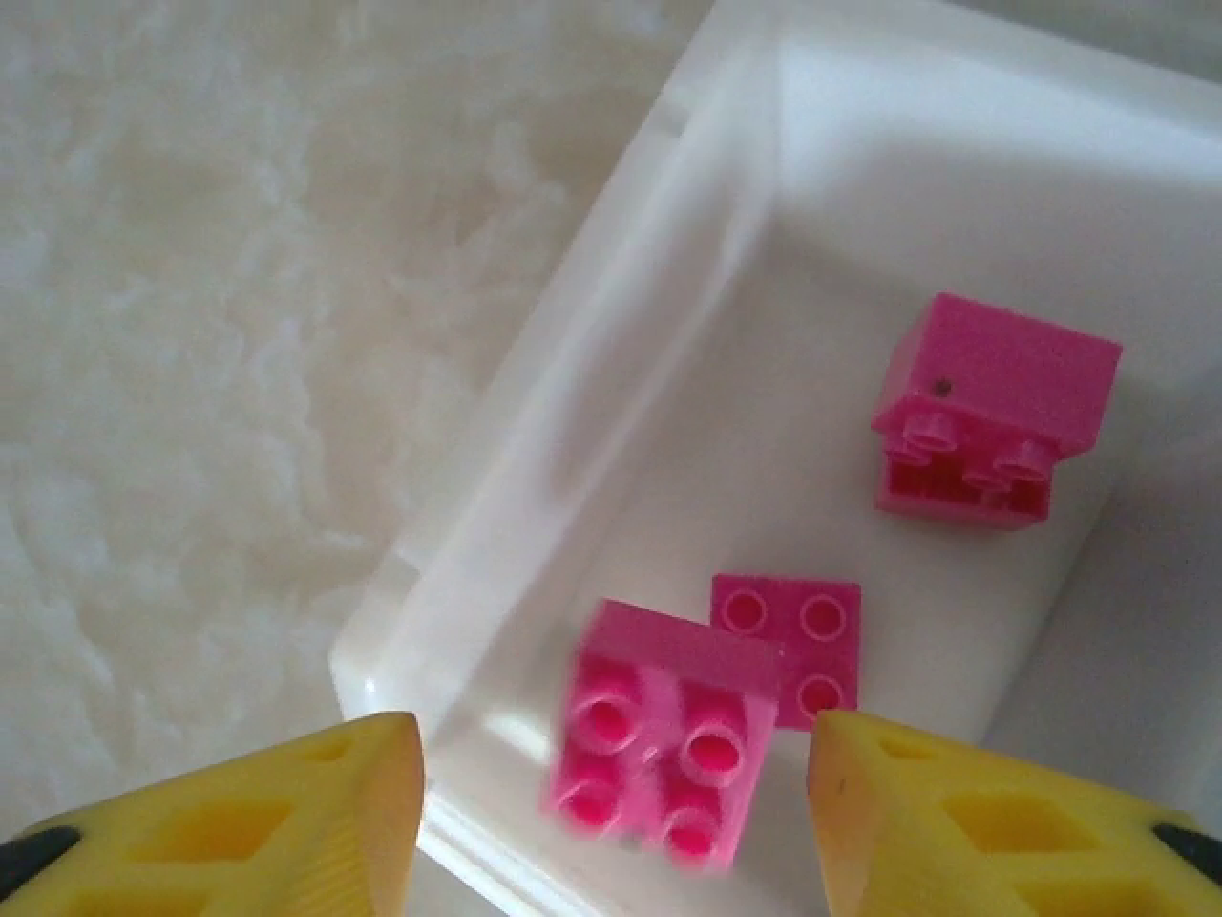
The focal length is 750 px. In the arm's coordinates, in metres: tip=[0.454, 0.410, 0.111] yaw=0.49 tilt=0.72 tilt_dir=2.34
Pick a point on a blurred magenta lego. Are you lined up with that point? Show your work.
Blurred magenta lego: pixel (667, 759)
Going straight down, the gripper lands at: (651, 730)
Gap right in the image: about 0.002 m
Gap up in the image: about -0.005 m
Image right, in the arm's axes = (cos(yaw), sin(yaw)) = (cos(0.49), sin(0.49)) = (0.882, 0.471)
Image up, in the arm's axes = (-sin(yaw), cos(yaw)) = (-0.471, 0.882)
Move = gap right * image right + gap up * image up = 0.002 * (0.882, 0.471) + (-0.005) * (-0.471, 0.882) = (0.004, -0.003) m
Goal = tip + move = (0.454, 0.410) + (0.004, -0.003) = (0.458, 0.407) m
Length of the move = sqrt(0.004^2 + (-0.003)^2) = 0.005 m
Lined up (within 0.02 m)? 0.005 < 0.02, so yes
